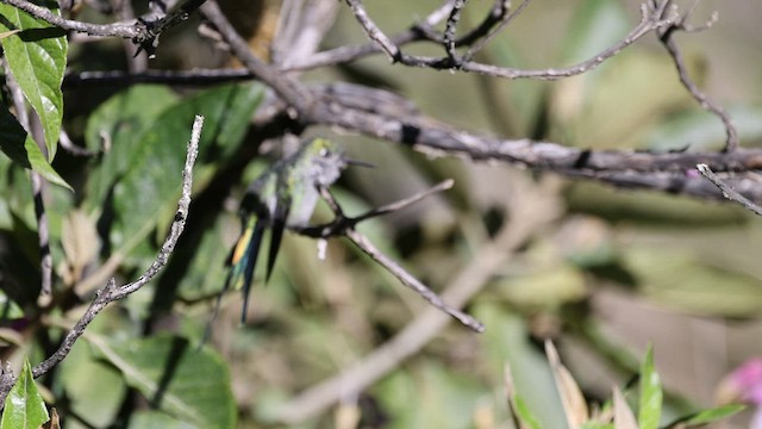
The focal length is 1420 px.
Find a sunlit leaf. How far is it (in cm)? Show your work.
Location: (169, 155)
Edge pixels: (112, 238), (239, 85)
Apparent size = √((239 − 112)² + (238 − 85)²) = 199 px
Actual size ≈ 9.4 cm
Depth = focal length × actual size ÷ apparent size = 1420 × 9.4 ÷ 199 = 67.1 cm
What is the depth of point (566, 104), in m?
0.933
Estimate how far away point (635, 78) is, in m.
0.923
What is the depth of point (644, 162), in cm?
64.5
